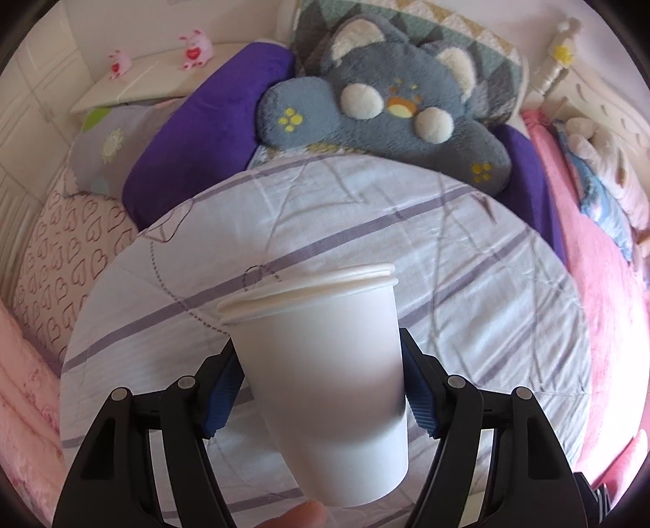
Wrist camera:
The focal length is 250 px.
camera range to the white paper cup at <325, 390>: 6.8 cm
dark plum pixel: not in this picture
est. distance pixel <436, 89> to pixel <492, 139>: 18.3 cm
